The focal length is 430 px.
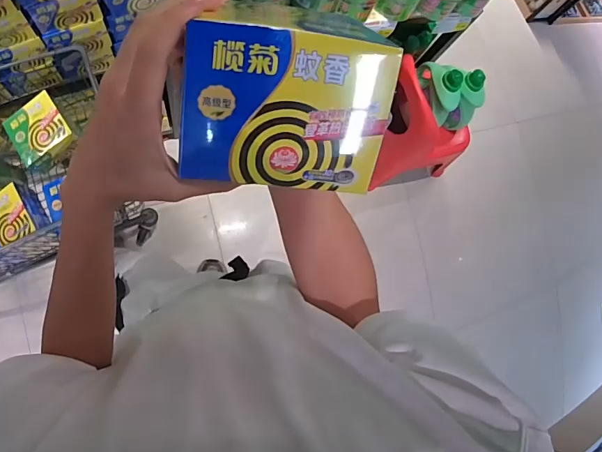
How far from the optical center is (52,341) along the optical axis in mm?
348

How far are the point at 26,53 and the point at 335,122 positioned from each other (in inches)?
30.75

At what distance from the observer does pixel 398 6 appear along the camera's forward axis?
1.038 metres

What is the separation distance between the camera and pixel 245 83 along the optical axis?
243mm

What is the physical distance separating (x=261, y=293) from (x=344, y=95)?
0.277 m

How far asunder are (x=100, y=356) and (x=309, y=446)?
240mm

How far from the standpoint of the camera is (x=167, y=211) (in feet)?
4.951

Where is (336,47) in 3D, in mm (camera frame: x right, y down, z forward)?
(26, -104, 242)

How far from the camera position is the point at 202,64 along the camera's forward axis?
0.230m

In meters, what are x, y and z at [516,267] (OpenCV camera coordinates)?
(1.048, 0.203, 1.866)

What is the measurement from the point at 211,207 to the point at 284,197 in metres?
1.174

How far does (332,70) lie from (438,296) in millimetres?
1597

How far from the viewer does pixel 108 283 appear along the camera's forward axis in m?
0.352

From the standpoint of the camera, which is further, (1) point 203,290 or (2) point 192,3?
(1) point 203,290

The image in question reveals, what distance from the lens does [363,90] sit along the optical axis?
260 millimetres

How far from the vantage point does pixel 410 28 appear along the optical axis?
1.390m

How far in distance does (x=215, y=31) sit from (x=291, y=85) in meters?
0.056

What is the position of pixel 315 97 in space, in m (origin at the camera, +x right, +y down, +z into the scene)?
(0.011, -0.078, 0.258)

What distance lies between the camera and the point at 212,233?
1539 mm
